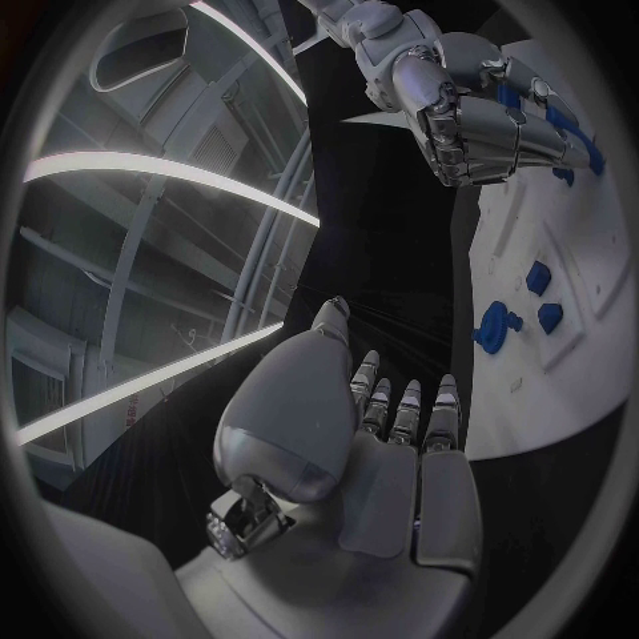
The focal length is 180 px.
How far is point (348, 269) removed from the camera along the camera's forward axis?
152.7cm

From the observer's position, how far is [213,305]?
2277 mm

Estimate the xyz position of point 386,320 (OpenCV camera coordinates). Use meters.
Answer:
(0.465, -0.004, 1.235)

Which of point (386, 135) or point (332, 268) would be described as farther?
point (332, 268)

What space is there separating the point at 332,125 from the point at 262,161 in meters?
1.957

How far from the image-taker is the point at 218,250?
7.346ft

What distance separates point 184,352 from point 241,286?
1.160 meters

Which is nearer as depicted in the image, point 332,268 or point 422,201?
point 422,201

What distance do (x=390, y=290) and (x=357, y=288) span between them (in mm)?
269

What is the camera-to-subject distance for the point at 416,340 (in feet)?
3.616

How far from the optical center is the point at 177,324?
199.5cm

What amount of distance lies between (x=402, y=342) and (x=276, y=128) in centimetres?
320.8

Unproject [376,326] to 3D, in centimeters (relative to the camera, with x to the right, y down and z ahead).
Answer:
(38.8, 3.5, 124.7)

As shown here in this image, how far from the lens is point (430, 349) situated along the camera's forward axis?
1039mm

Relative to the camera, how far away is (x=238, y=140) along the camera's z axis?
203.5 centimetres

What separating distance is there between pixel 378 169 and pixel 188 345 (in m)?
2.833

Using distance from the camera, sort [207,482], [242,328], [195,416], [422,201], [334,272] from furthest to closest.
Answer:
[242,328] > [334,272] > [422,201] > [195,416] > [207,482]

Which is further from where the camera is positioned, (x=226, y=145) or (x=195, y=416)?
(x=226, y=145)

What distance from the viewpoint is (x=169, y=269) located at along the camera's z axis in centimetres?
169.8

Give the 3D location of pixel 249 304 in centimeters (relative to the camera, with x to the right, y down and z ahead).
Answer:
(-98.6, -18.2, 233.5)

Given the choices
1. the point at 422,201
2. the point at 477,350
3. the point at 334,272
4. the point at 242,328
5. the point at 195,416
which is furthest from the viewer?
the point at 242,328

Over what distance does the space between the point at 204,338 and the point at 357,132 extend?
2724 mm

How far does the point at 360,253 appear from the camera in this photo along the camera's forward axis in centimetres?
153.6
